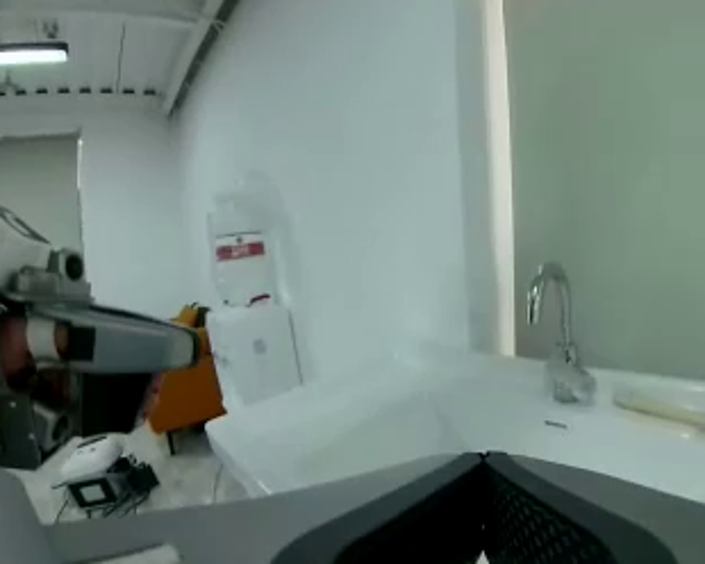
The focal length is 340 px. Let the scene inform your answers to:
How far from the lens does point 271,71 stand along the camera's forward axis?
1480 millimetres

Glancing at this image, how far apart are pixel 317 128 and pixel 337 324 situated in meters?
0.66

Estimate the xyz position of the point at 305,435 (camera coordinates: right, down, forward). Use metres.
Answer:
(-0.093, 0.264, 0.604)

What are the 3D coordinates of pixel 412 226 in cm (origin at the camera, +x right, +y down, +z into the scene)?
(14.1, -13.7, 83.4)

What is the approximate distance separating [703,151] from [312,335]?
4.482ft

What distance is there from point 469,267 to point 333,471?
0.48m

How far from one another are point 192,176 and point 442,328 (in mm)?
2815

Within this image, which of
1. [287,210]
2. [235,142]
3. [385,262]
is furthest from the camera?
[235,142]

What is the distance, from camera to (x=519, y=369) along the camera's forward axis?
620 mm

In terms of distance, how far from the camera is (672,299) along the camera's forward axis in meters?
0.47

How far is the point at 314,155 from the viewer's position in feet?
3.94

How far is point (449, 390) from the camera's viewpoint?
2.240 feet

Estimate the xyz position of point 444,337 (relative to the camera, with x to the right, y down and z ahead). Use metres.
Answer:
(0.212, 0.133, 0.794)

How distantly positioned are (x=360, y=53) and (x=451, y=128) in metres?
0.47

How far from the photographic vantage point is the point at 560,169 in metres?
0.64

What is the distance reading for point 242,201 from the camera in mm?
1483

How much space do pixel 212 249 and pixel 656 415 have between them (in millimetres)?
1589

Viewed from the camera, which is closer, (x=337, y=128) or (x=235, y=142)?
(x=337, y=128)

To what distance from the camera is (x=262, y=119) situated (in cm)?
157.1

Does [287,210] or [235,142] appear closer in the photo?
[287,210]

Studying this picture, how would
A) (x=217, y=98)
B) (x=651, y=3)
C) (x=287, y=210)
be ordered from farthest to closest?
(x=217, y=98), (x=287, y=210), (x=651, y=3)

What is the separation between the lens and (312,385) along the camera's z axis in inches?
30.80

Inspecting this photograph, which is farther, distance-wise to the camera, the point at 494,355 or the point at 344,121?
the point at 344,121
